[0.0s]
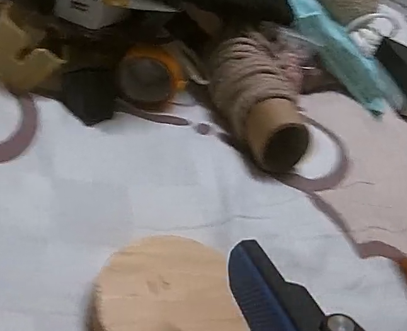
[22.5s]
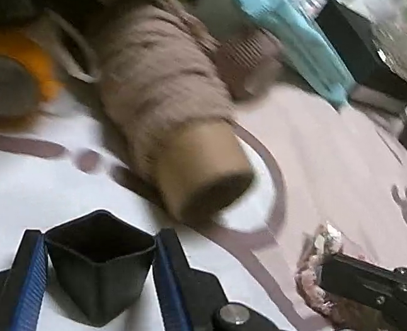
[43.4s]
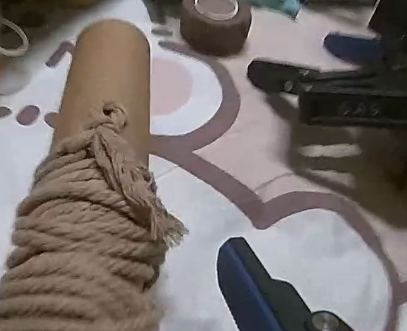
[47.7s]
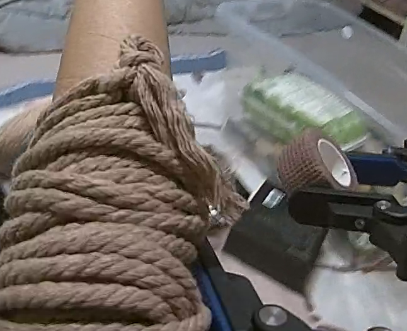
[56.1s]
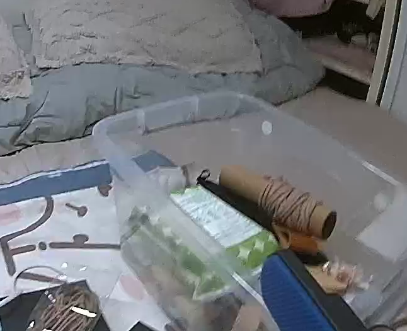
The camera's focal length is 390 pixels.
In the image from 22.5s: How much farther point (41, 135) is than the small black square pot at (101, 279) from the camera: 2 in.
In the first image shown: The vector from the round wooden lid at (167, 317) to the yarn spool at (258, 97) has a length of 6 in.
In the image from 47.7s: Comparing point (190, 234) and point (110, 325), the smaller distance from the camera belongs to point (110, 325).
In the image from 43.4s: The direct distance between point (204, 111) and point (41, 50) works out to 4 in.
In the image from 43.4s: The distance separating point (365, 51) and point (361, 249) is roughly 6 in.
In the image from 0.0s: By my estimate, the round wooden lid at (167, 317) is 5 in from the camera.
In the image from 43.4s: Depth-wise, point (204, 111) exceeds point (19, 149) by 2 in.
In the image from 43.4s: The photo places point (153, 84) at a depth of 9 in.
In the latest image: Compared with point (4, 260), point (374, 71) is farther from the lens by 28 in.
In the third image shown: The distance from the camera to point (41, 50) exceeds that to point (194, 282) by 2 in.
